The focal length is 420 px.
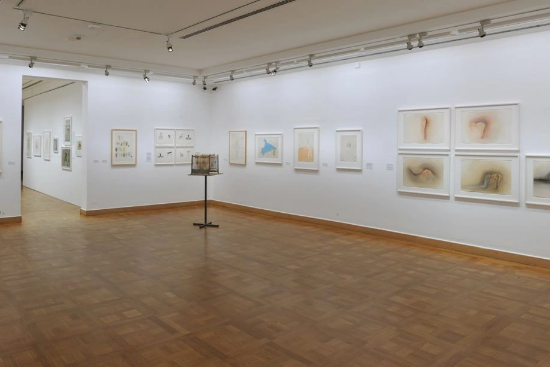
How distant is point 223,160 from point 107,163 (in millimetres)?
3348

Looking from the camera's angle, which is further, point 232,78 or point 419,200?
point 232,78

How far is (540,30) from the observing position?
676cm

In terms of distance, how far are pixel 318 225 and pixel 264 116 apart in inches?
123

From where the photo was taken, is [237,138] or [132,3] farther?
[237,138]

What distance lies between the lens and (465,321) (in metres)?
4.82

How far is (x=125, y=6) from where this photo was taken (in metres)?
5.74

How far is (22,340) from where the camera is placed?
12.1 ft

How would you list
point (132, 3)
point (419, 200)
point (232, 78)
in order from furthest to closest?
1. point (232, 78)
2. point (419, 200)
3. point (132, 3)

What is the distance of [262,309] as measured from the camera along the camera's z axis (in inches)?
188

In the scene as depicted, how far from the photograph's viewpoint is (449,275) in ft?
21.0

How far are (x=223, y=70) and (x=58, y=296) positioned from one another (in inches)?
297

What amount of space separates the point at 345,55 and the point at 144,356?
7.00 m

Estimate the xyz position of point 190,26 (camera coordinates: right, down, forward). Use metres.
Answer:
(-1.47, -2.73, 6.96)

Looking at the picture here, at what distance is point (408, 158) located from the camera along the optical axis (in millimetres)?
8327

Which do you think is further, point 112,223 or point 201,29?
point 112,223

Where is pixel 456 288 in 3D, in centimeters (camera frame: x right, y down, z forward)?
(224, 130, 586)

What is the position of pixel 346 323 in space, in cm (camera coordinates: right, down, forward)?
(68, 139, 453)

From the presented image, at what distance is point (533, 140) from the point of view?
6988 millimetres

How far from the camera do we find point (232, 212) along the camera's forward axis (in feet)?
37.5

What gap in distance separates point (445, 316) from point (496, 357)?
828 mm

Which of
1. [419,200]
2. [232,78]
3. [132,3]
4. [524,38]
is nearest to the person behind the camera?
[132,3]

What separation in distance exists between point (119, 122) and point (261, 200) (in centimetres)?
419
